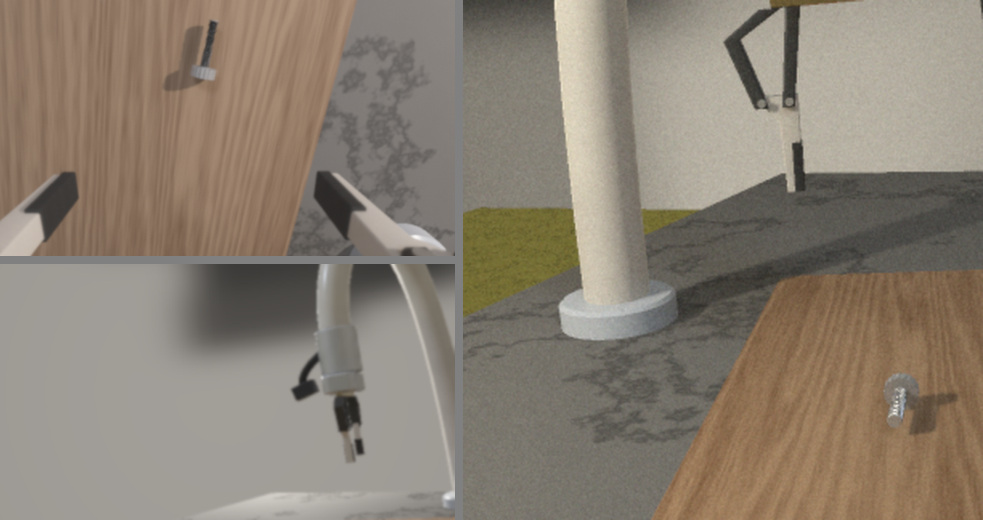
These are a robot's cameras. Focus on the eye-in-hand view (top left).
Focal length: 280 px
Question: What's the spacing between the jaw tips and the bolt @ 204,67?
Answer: 4.5 inches

